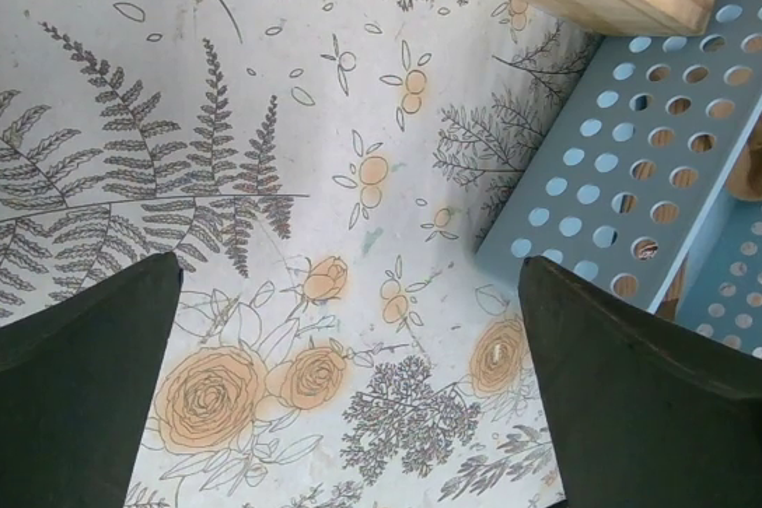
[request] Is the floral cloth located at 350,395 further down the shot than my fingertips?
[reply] Yes.
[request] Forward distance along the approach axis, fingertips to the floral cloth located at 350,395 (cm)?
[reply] 1.2 centimeters.
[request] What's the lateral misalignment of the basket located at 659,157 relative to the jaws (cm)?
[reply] Right 11.3 centimeters.
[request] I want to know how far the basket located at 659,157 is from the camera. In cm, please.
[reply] 22.2 centimeters.
